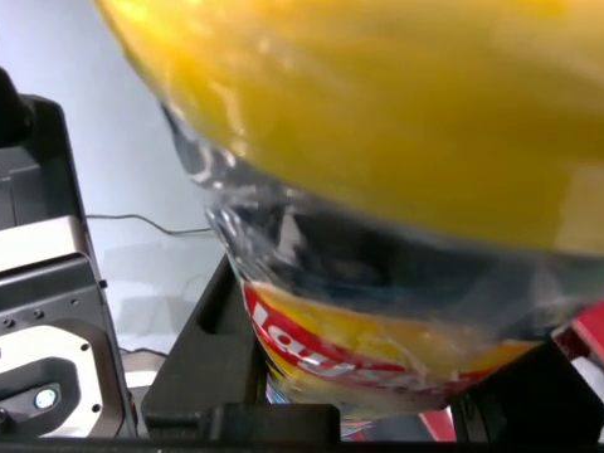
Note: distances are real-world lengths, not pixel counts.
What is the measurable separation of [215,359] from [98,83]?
185.0 centimetres

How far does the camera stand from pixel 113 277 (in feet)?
4.17

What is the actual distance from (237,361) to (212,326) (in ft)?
0.04

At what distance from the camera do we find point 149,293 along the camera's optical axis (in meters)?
1.24

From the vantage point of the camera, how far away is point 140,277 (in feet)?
4.14

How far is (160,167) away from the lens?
57.18 inches

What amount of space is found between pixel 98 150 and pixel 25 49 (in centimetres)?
66.7

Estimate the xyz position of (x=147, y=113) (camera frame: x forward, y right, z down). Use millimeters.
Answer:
(1576, -576, -422)

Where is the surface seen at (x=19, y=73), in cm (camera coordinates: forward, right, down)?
(167.8, -111.8, -60.7)

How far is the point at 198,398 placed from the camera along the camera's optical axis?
7.2 cm

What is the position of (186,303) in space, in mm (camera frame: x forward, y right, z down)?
(1221, -334, 227)

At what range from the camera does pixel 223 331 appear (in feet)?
0.28

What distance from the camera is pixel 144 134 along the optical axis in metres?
1.53

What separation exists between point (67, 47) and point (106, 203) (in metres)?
0.83

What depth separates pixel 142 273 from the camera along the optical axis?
1.27 meters

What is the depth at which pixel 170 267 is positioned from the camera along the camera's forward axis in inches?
50.18
